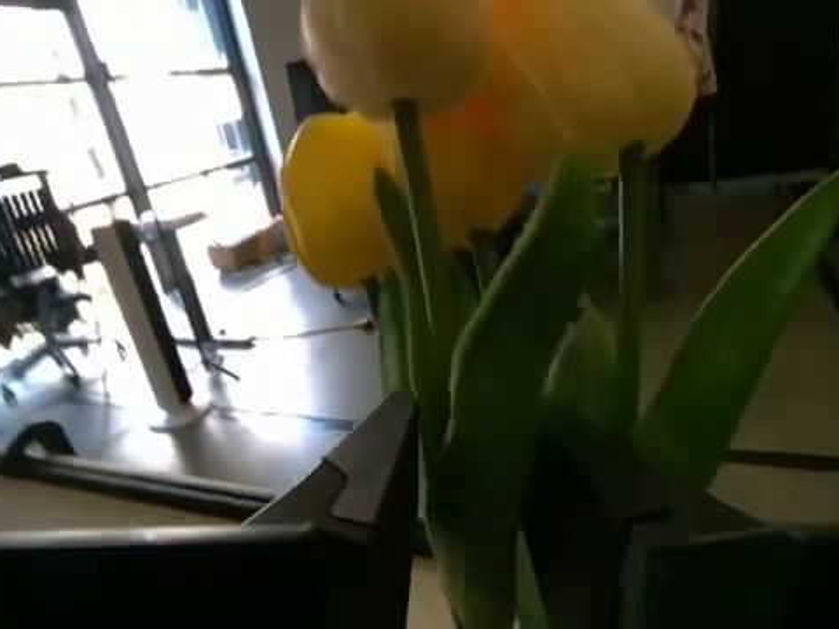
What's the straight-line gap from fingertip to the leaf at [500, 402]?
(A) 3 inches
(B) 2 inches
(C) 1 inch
(C)
